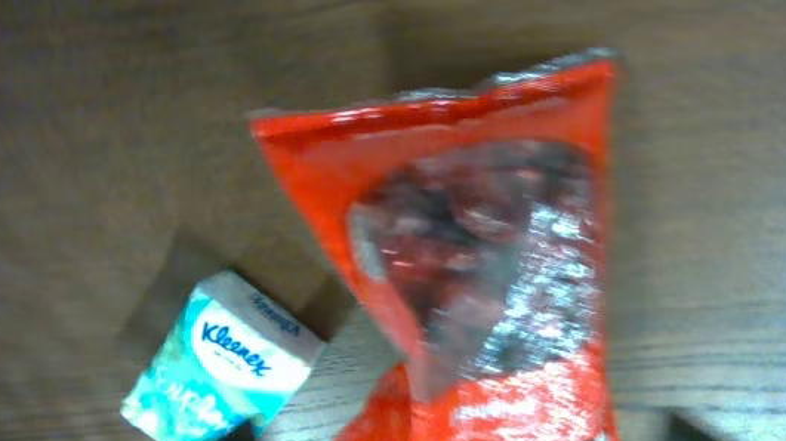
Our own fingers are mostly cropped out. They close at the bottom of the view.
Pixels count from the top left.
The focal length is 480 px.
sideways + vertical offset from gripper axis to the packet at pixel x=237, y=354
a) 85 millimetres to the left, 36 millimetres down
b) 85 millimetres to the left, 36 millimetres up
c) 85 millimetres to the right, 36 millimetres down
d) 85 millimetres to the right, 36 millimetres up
a)
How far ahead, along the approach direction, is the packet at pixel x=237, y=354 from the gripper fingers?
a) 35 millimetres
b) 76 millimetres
b)
